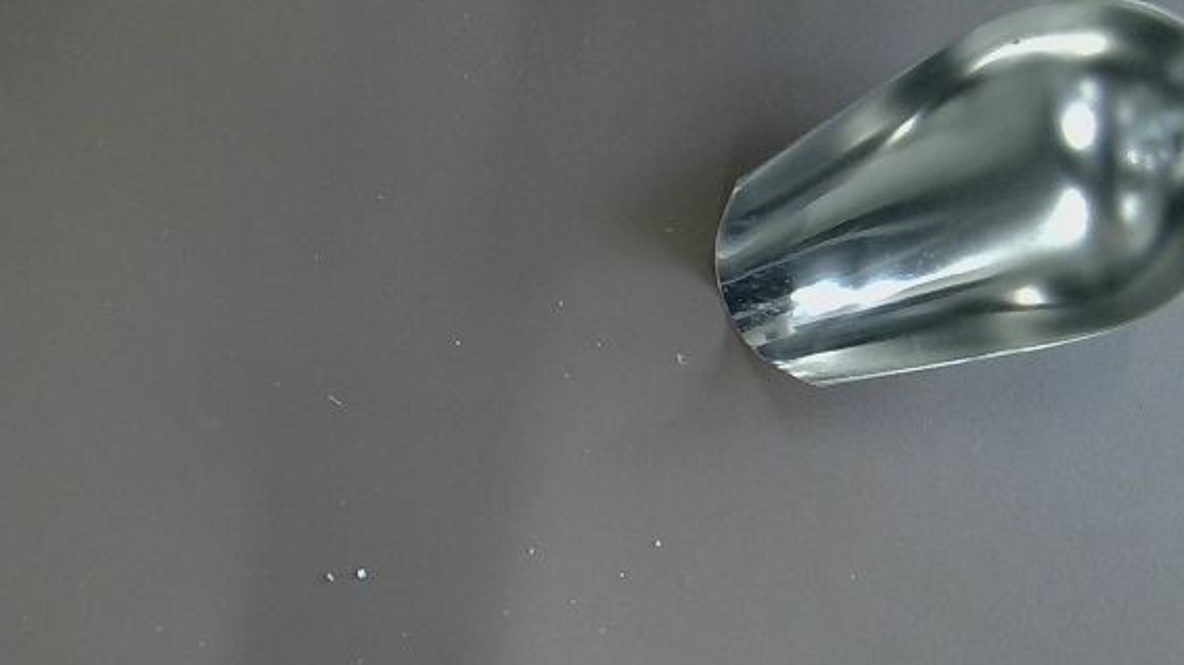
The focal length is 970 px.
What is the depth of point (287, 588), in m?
0.341
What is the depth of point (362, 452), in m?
0.337
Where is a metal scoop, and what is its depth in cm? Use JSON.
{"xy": [986, 210], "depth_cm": 29.7}
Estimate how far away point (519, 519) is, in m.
0.334
